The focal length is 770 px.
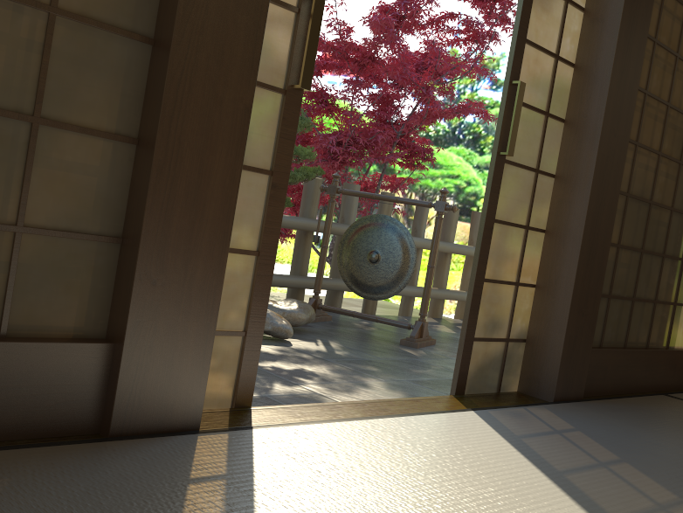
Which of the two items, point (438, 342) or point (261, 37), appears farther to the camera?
point (438, 342)

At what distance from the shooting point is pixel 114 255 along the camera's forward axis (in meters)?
1.96

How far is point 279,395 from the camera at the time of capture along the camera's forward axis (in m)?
3.09

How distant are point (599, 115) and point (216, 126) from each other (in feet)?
6.37

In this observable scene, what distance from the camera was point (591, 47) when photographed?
131 inches

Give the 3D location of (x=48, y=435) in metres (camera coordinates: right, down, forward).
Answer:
(-0.69, 0.42, 1.86)

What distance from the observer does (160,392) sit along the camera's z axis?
2.00 m

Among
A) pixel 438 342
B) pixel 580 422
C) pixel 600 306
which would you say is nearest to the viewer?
pixel 580 422

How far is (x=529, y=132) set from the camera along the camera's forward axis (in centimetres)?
326

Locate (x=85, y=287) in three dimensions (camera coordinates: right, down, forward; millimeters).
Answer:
(-625, 77, 1923)

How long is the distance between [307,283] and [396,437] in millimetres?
3543

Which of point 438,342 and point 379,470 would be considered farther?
point 438,342

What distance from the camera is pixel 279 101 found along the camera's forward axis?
7.76ft

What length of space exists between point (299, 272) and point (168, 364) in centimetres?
391

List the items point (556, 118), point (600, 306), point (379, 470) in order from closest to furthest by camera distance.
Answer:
1. point (379, 470)
2. point (556, 118)
3. point (600, 306)

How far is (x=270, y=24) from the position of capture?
7.55 feet

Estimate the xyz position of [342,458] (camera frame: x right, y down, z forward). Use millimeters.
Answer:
(4, 528, 2035)

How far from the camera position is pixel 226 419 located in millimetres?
2260

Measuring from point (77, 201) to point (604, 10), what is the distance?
2460 millimetres

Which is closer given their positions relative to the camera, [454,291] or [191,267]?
[191,267]

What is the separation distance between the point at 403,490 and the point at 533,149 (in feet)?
6.20

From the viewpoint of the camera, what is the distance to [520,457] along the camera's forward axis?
2.32m

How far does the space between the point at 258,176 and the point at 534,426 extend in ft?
4.36
